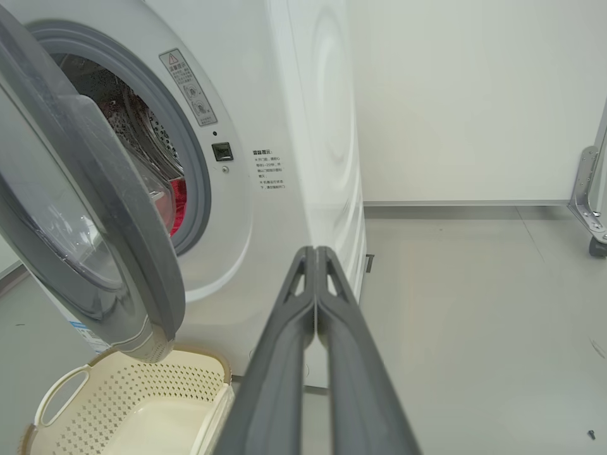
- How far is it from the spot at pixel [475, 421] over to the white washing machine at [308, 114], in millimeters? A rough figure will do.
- ~527 mm
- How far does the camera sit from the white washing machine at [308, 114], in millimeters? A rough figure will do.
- ~345 mm
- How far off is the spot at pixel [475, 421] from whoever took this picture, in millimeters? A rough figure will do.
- ~487 mm
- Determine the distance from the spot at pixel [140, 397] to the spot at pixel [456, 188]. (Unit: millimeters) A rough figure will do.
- ~938 mm
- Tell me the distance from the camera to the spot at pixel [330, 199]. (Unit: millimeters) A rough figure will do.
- ~453 mm
